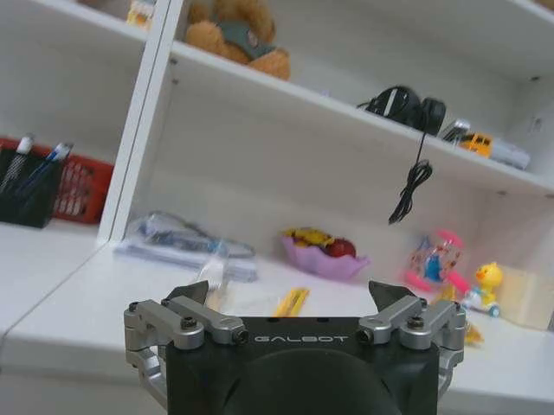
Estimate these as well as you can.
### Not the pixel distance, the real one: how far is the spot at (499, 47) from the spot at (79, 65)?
101.8 cm

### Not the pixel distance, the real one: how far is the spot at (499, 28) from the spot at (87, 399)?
104.2 cm

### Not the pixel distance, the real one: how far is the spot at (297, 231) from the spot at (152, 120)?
39.7 cm

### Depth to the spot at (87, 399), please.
The spot at (87, 399) sits about 25.0 cm away.

